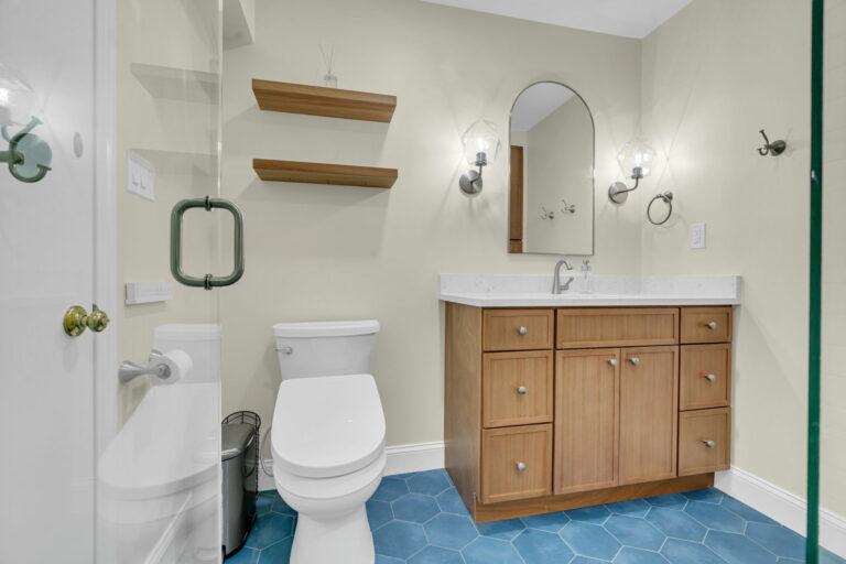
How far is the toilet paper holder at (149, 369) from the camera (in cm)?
87.1
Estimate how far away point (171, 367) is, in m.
0.922
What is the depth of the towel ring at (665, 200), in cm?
208.7
